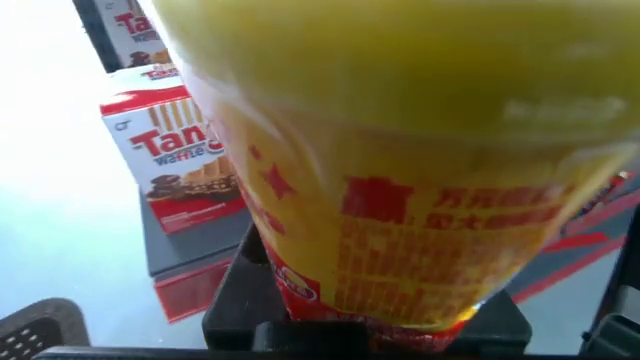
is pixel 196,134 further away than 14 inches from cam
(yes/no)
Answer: no
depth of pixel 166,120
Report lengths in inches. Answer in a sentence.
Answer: Seen from the camera, pixel 166,120 lies at a depth of 7.7 inches.
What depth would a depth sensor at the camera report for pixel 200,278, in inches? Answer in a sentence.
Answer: Relative to the camera, pixel 200,278 sits at a depth of 10.0 inches.
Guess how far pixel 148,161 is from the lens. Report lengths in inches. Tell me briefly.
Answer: The camera is separated from pixel 148,161 by 8.1 inches.
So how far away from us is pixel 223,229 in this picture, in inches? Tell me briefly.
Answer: The camera's distance to pixel 223,229 comes out to 11.0 inches.
